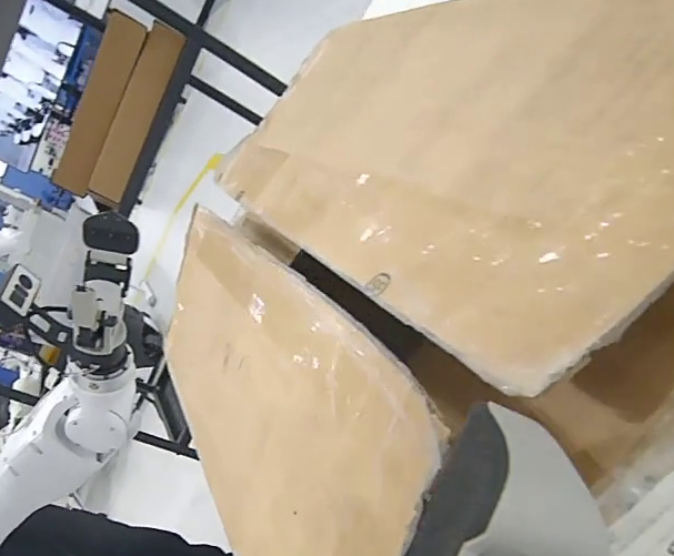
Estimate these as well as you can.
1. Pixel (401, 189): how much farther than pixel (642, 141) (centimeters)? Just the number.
6.0
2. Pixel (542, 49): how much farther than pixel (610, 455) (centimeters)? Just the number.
7.1
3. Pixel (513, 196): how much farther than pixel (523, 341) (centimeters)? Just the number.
3.5
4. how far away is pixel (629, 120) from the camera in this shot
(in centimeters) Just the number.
16.0
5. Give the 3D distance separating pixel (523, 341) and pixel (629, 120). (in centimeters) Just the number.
6.6
